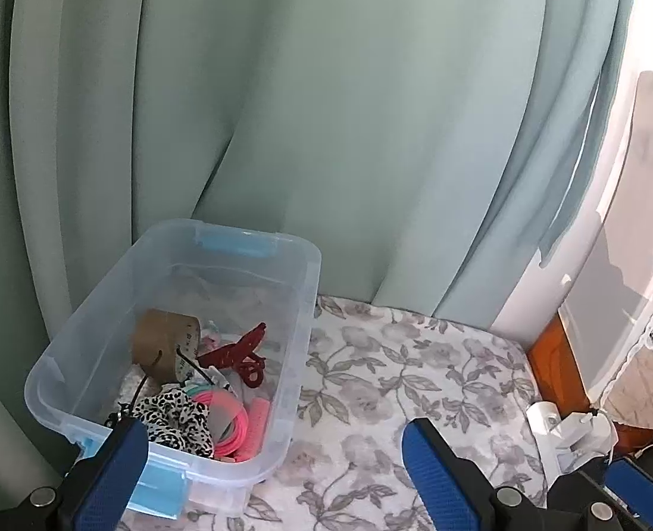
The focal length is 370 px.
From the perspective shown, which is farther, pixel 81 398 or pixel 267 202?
pixel 267 202

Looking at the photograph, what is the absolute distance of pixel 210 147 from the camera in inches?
16.87

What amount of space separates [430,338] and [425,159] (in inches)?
11.31

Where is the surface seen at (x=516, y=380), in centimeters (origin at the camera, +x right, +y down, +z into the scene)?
(32.5, 17.6, 53.6)

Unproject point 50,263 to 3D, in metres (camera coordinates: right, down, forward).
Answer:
(-0.272, -0.012, 0.294)

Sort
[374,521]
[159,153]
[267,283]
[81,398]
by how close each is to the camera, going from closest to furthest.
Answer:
[81,398]
[374,521]
[159,153]
[267,283]

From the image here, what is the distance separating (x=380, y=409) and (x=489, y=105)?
15.74 inches

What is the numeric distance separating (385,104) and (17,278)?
45.1 centimetres

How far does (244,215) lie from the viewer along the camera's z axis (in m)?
0.486

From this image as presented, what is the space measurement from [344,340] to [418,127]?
31.6 centimetres

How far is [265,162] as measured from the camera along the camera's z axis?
0.437 m

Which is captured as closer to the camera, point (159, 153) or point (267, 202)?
point (159, 153)

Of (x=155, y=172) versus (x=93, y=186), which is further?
(x=155, y=172)

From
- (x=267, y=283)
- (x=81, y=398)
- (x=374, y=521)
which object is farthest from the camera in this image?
(x=267, y=283)

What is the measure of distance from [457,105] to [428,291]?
290 mm

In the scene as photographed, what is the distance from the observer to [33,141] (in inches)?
9.13

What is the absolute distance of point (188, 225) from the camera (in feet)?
1.407

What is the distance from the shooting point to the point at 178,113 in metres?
0.380

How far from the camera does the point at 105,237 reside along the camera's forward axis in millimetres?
382

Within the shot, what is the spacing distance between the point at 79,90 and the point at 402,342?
0.540m

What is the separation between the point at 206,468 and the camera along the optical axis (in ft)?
0.622

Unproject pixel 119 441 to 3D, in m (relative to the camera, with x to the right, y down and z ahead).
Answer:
(-0.055, 0.047, 0.080)

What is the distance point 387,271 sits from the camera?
1.805 ft
